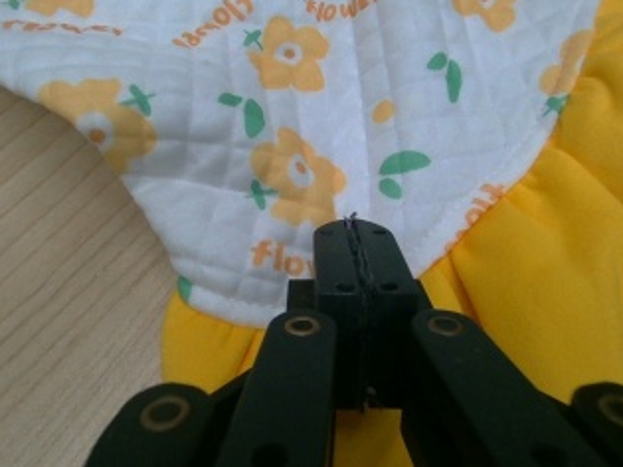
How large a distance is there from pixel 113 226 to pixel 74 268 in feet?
0.051

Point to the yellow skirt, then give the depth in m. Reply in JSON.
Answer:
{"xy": [618, 254], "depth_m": 0.109}

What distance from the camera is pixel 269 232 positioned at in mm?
100

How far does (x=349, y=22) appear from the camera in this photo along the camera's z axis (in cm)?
13.1

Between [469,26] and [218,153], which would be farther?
[469,26]

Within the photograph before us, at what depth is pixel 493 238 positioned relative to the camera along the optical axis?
0.100m

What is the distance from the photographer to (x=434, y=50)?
0.120 metres

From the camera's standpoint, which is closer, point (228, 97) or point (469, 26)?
point (228, 97)

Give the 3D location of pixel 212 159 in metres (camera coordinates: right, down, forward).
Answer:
(-0.023, -0.018, 0.101)

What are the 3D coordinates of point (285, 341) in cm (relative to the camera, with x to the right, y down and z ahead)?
(-0.4, 1.7, 6.6)

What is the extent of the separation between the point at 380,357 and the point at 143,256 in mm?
74

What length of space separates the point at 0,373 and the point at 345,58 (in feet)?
0.413

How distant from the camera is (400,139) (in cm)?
11.0

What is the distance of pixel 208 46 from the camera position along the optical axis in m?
0.118

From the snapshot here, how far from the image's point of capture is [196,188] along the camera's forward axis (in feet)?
0.330

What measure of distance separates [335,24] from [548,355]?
0.106 meters

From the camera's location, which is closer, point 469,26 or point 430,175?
point 430,175

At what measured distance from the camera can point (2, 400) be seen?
4.13 inches
